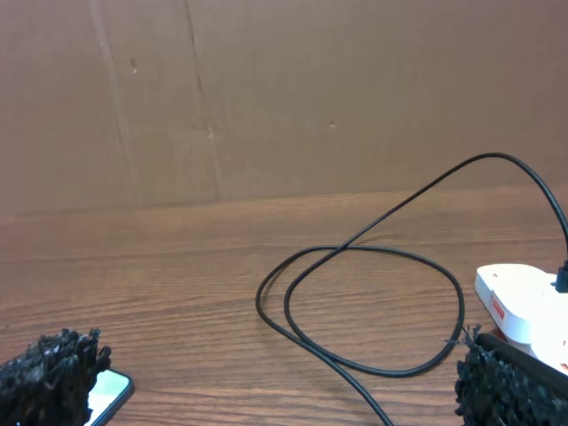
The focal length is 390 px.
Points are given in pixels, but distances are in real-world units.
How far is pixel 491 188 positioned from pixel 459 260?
0.691 feet

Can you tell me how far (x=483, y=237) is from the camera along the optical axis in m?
0.458

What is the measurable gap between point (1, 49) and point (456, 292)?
69.9 cm

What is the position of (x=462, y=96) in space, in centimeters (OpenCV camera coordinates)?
(25.3, -16.6, 54.3)

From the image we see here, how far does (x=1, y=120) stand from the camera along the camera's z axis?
2.014ft

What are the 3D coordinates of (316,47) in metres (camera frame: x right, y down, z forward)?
(0.045, -0.229, 0.531)

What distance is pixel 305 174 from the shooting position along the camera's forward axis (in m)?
0.610

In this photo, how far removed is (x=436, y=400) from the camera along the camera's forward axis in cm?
27.7

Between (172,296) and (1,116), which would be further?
(1,116)

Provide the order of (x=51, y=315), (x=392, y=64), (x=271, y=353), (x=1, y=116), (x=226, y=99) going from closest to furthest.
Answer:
(x=271, y=353), (x=51, y=315), (x=392, y=64), (x=226, y=99), (x=1, y=116)

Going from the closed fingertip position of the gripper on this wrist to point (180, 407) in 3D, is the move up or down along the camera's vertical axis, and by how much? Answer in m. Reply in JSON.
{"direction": "down", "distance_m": 0.116}

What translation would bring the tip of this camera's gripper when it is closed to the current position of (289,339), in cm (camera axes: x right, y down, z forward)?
(0.5, 7.9, 25.2)

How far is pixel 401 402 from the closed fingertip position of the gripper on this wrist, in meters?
0.228

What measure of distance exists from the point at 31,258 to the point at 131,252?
0.499ft

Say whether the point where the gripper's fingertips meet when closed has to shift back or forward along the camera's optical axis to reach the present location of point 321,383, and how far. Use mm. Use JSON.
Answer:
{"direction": "forward", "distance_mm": 206}

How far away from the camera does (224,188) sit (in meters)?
0.633

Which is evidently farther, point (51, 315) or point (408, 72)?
point (408, 72)

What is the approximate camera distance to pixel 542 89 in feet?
1.740

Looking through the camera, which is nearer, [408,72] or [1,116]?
[408,72]

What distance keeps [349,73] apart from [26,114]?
20.05 inches

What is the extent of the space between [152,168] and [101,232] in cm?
12.8

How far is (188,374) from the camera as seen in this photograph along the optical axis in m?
0.324

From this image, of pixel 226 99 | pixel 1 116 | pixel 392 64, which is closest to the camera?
pixel 392 64

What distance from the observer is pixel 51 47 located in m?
0.558

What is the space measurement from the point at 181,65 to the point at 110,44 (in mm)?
106

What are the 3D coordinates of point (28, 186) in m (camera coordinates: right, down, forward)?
(-0.443, -0.046, 0.661)

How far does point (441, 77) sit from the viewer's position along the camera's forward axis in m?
0.535
